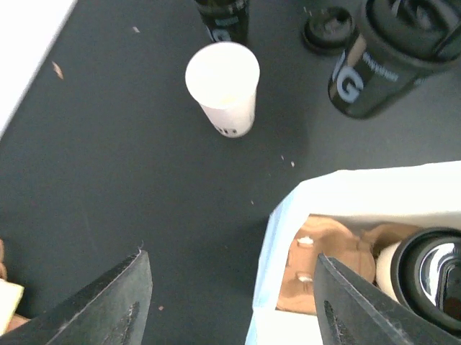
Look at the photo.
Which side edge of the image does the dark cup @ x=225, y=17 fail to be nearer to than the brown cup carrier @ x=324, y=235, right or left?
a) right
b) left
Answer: a
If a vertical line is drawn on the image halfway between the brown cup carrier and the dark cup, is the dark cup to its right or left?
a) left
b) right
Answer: a
